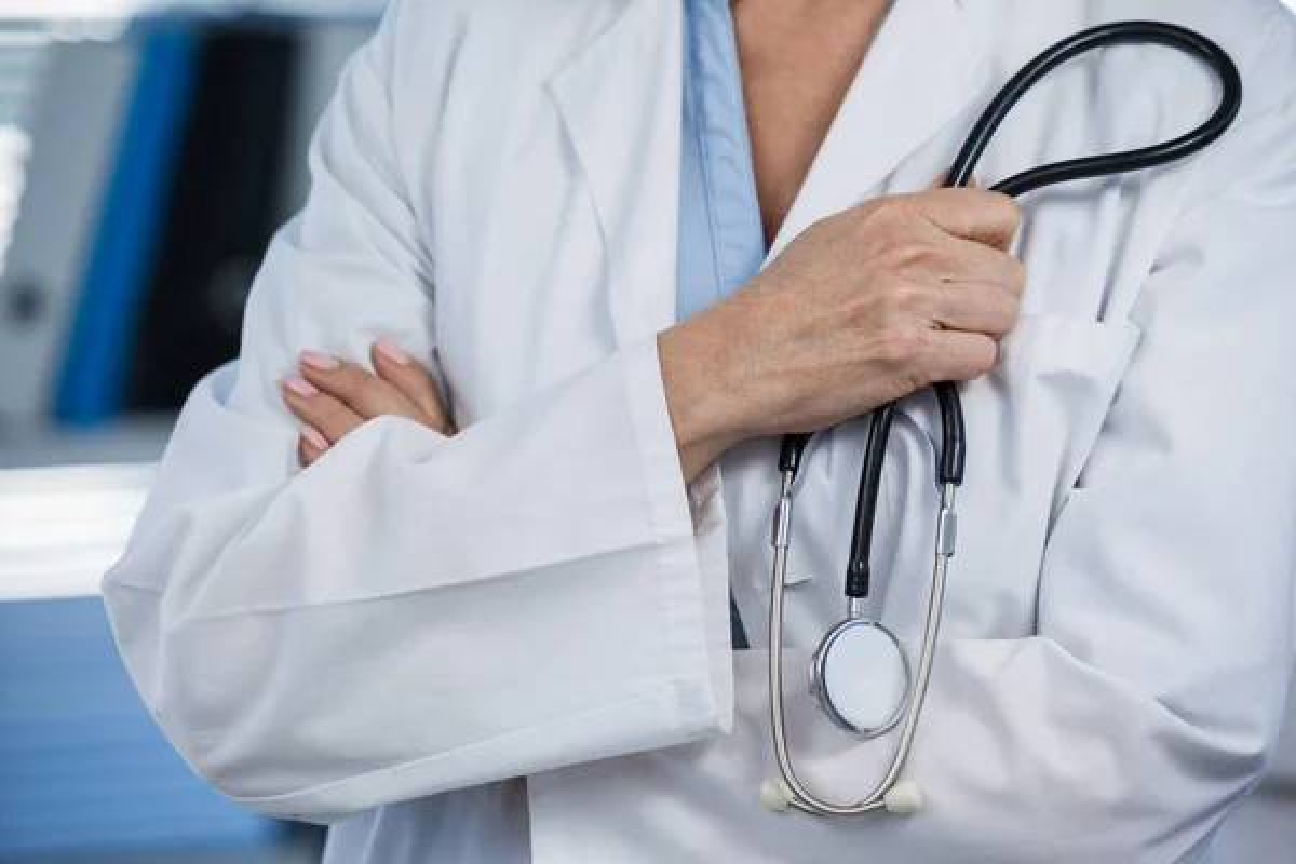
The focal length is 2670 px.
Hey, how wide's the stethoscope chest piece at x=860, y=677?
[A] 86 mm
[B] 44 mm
B
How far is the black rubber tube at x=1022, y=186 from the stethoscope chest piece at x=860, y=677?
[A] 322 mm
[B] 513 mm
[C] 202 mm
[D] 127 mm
C
